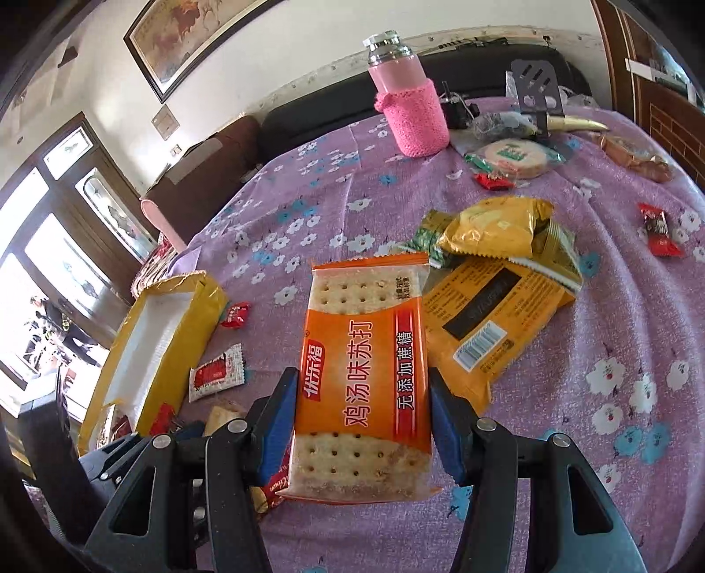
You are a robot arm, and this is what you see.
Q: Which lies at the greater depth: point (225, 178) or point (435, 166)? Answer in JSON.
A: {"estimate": "point (225, 178)"}
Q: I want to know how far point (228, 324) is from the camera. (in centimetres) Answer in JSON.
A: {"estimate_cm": 24.6}
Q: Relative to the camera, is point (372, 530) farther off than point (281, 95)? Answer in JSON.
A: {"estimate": false}
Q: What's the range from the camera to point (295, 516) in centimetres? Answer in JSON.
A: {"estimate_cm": 12.4}
